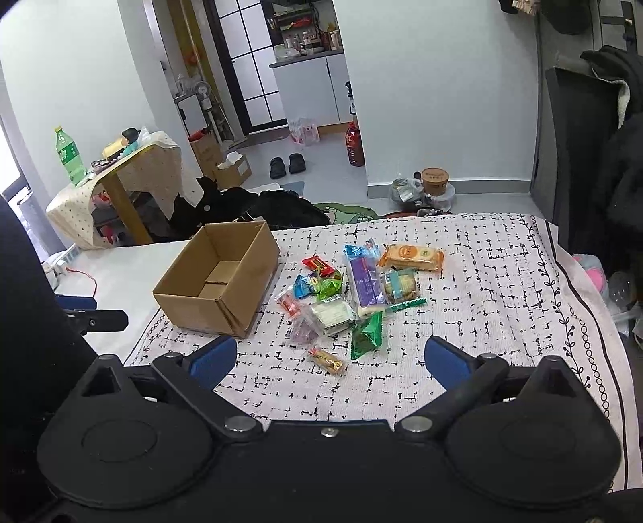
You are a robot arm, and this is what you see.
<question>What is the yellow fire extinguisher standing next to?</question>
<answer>It's red, beside a white wall.</answer>
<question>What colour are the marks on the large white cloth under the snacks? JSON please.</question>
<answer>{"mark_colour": "black"}</answer>
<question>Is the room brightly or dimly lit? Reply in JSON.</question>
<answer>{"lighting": "bright"}</answer>
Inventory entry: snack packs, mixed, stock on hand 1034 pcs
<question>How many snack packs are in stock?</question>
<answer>There are 1034 pcs of mixed snack packs in stock.</answer>
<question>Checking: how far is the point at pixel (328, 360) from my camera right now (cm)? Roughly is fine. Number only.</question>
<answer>39</answer>
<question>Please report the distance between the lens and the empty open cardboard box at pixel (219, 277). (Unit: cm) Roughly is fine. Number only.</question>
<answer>60</answer>
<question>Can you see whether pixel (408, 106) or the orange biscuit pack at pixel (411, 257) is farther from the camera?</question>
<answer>pixel (408, 106)</answer>
